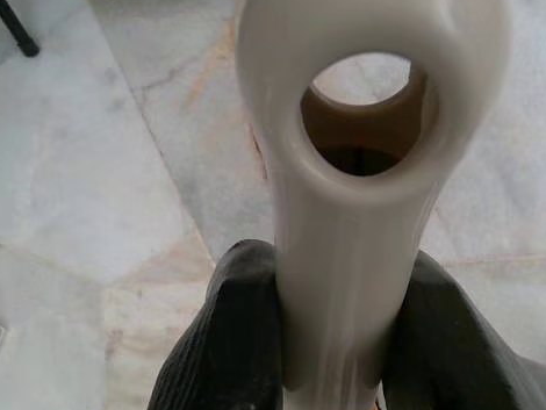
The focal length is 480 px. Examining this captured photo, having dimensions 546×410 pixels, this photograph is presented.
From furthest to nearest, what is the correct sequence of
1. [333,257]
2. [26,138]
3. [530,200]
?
[26,138] → [530,200] → [333,257]

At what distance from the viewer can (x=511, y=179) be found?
62.7 centimetres

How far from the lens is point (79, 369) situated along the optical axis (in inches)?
28.01

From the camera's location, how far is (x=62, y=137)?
0.76 metres

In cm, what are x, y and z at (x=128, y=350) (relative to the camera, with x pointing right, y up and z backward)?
(-21.3, -21.5, -70.0)

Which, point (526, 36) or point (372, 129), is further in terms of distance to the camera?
point (526, 36)

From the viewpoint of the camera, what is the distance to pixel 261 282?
0.08 meters

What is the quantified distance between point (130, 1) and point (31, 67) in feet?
0.63

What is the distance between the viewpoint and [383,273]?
65mm

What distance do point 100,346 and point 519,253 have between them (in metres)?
0.61

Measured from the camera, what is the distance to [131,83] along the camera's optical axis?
744 millimetres

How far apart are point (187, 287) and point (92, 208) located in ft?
0.63

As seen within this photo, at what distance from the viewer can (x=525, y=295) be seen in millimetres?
605

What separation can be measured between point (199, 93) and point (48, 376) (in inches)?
19.11

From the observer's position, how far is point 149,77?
29.12 inches

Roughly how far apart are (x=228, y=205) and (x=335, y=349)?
0.62 meters

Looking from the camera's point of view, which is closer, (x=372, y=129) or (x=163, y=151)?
(x=372, y=129)

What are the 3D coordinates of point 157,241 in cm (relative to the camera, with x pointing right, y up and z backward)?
(-16.9, -5.4, -70.5)

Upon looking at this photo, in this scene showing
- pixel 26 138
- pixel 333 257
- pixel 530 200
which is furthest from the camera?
pixel 26 138

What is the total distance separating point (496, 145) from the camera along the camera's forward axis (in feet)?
2.09

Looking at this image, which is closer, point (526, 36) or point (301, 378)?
point (301, 378)

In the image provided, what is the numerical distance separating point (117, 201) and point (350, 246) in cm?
70.5

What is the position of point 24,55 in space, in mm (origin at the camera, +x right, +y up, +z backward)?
(-398, 240, -797)
